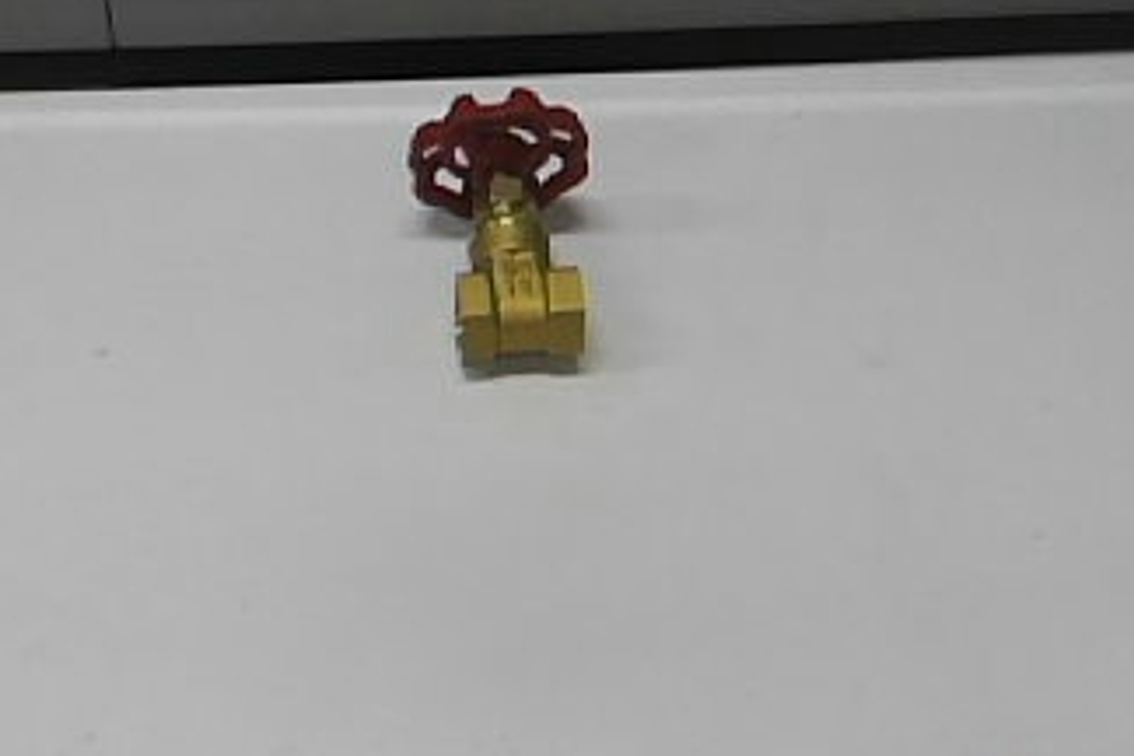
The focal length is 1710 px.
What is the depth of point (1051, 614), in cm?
42.0
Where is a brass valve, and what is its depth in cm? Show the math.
Location: (488, 166)
Edge pixels: (498, 106), (498, 372)
Size in the image = 372 - 106 = 266 px
Real size ~ 7.2 cm
Depth = focal length * real size / size in the image = 1710 * 7.2 / 266 = 46.3 cm
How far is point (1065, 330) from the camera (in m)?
0.483
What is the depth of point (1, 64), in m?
0.545
